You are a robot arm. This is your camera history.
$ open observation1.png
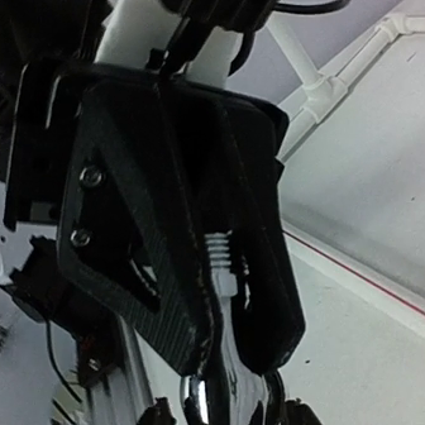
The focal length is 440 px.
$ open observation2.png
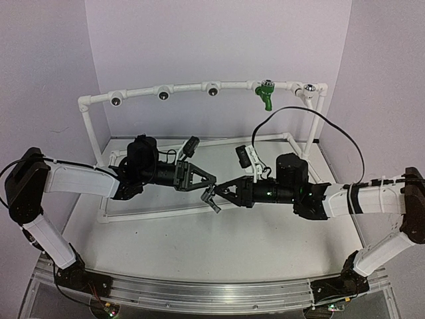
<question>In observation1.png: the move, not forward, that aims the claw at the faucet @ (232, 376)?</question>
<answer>left 0.001 metres, up 0.015 metres</answer>
